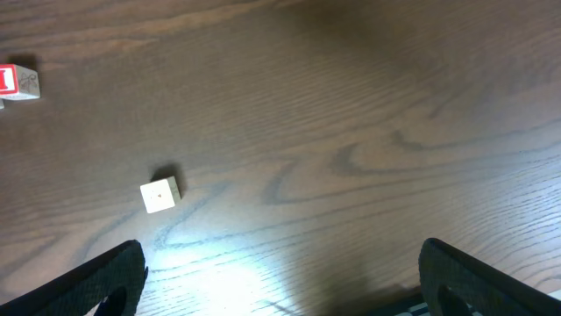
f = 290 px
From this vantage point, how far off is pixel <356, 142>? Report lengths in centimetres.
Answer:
around 34.5 centimeters
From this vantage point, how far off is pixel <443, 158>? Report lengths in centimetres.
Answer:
around 35.5 centimeters
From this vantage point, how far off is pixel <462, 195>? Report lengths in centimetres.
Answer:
around 35.9 centimeters
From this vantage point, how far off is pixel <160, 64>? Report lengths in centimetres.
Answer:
around 32.4 centimeters
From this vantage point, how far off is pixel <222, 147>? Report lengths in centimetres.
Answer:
around 33.3 centimeters
